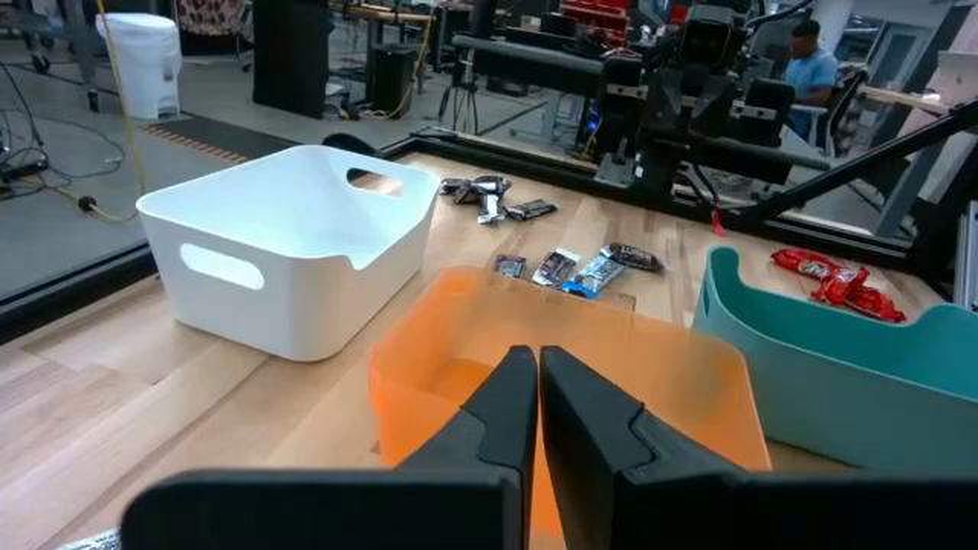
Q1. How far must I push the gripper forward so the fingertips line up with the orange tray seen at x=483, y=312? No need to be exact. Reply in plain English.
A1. Still 209 mm.

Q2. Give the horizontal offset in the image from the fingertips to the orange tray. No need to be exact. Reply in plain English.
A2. It comes to 18 mm to the left.

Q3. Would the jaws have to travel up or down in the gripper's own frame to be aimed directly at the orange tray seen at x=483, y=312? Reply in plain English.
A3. It's down in the gripper's frame.

